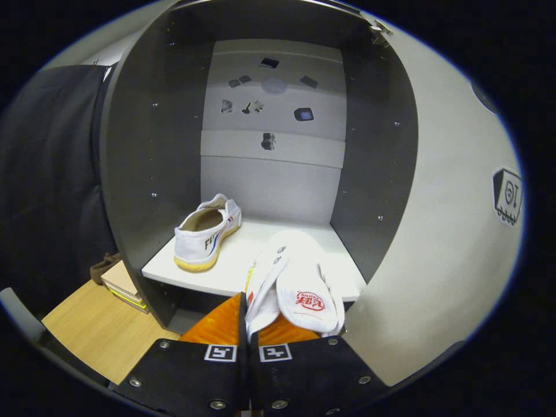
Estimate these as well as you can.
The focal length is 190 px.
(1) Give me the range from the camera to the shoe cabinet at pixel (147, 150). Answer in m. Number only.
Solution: 0.205
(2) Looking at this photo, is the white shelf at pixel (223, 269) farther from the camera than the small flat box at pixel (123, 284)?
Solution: no
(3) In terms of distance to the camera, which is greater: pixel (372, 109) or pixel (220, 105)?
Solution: pixel (220, 105)
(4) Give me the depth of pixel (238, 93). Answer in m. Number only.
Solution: 0.368
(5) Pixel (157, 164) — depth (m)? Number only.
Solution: 0.237
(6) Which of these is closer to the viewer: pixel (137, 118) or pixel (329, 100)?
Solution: pixel (137, 118)
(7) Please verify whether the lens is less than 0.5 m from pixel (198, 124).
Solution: yes
